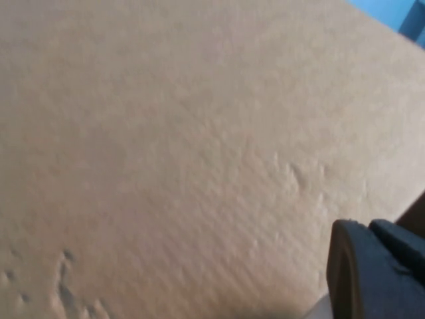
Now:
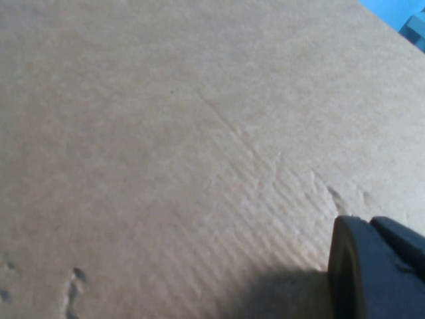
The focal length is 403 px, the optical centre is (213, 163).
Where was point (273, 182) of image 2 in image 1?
[238, 165]
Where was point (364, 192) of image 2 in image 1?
[325, 166]
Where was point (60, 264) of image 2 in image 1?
[51, 248]
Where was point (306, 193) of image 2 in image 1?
[269, 172]
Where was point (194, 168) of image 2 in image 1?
[166, 160]
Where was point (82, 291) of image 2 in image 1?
[70, 268]
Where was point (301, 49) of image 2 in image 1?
[269, 43]
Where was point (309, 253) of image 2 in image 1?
[269, 223]
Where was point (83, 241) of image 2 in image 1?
[69, 228]
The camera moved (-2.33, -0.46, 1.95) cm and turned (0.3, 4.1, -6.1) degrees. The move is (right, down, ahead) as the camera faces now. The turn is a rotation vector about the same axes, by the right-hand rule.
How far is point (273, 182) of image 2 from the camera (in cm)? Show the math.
Same point in image 1: (238, 165)
Lens distortion: small
Corrected for the turn = (238, 165) rotated by (-0.3, -4.1, 6.1) degrees = (209, 168)
Disparity in x = 209 - 273 = -64 px
Pixels from centre = 209 - 213 = -4 px
Depth = (focal length * move right - pixels from centre * move ahead) / disparity = (403 * (-2.33) - (-4) * 1.95) / (-64) = (-938.99 - (-7.8)) / (-64) = -931.19 / (-64) = 14.5 cm
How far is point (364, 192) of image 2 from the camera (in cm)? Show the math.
Same point in image 1: (325, 166)
Lens distortion: small
Corrected for the turn = (325, 166) rotated by (-0.3, -4.1, 6.1) degrees = (294, 178)
Disparity in x = 294 - 364 = -70 px
Pixels from centre = 294 - 213 = 81 px
Depth = (focal length * move right - pixels from centre * move ahead) / disparity = (403 * (-2.33) - 81 * 1.95) / (-70) = (-938.99 - 157.95) / (-70) = -1096.94 / (-70) = 15.7 cm
